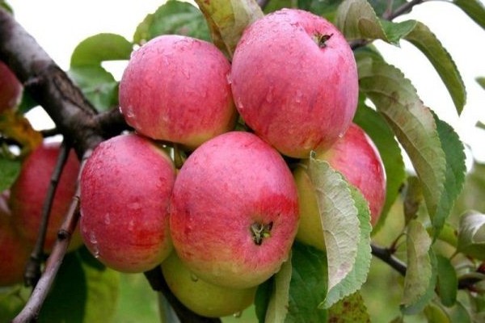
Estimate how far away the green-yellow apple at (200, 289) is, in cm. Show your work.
Opposite edges: (160, 265), (251, 305)
Actual span ≈ 5.4 cm
Apparent span = √((251 − 160)² + (305 − 265)²) = 99 px
Focal length ≈ 1510 px
Depth = focal length × actual span ÷ apparent span = 1510 × 5.4 ÷ 99 = 82.4 cm
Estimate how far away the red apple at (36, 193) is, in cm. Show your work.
Opposite edges: (71, 150), (31, 246)
Actual span ≈ 6.5 cm
Apparent span = √((71 − 31)² + (246 − 150)²) = 104 px
Depth = focal length × actual span ÷ apparent span = 1510 × 6.5 ÷ 104 = 94.4 cm
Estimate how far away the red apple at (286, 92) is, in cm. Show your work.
Opposite edges: (294, 9), (294, 157)
Actual span ≈ 7.6 cm
Apparent span = 157 − 9 = 148 px
Depth = focal length × actual span ÷ apparent span = 1510 × 7.6 ÷ 148 = 77.5 cm
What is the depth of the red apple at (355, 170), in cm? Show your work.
Opposite edges: (354, 123), (322, 250)
Actual span ≈ 6.9 cm
Apparent span = √((354 − 322)² + (250 − 123)²) = 131 px
Depth = focal length × actual span ÷ apparent span = 1510 × 6.9 ÷ 131 = 79.5 cm
